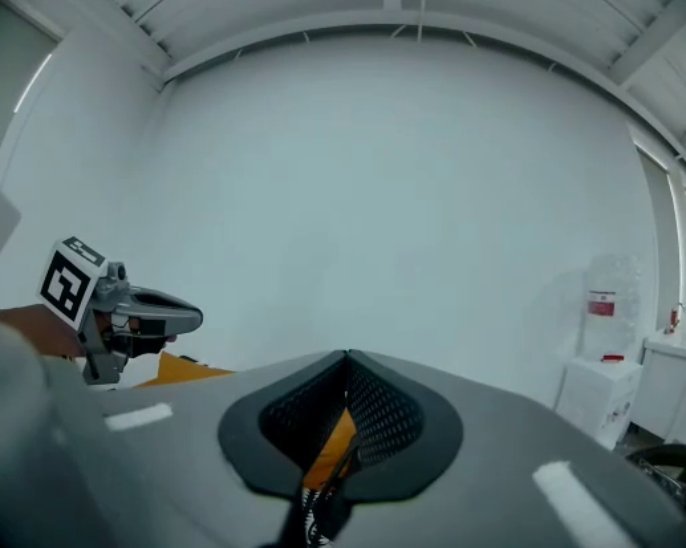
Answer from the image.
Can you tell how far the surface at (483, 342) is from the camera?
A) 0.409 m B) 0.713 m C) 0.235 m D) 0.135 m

B) 0.713 m

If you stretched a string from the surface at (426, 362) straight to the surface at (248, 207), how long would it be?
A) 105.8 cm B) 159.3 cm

A) 105.8 cm

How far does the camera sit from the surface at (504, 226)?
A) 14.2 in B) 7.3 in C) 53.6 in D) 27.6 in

D) 27.6 in

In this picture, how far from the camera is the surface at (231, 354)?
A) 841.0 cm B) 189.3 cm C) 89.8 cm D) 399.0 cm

C) 89.8 cm

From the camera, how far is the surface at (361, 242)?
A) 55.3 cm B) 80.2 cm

B) 80.2 cm

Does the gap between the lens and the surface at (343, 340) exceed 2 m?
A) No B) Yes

A) No

